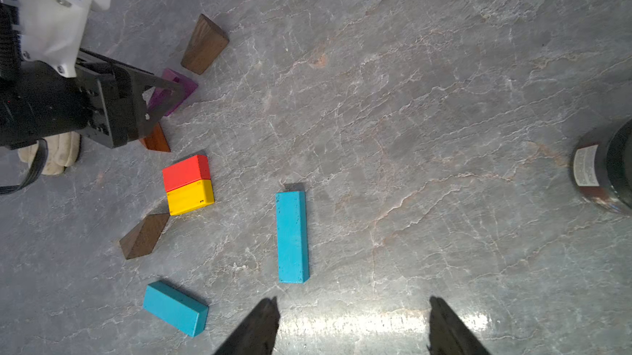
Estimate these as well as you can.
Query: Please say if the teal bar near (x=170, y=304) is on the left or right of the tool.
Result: left
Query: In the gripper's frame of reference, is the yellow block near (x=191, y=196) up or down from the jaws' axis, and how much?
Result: down by 6 cm
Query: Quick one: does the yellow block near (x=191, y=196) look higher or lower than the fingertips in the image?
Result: higher
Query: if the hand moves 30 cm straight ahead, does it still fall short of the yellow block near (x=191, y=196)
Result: no
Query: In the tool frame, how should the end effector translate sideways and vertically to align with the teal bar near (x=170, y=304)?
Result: left by 22 cm, down by 18 cm
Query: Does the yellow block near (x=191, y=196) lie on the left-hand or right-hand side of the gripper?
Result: left
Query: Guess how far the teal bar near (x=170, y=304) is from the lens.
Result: 30 cm
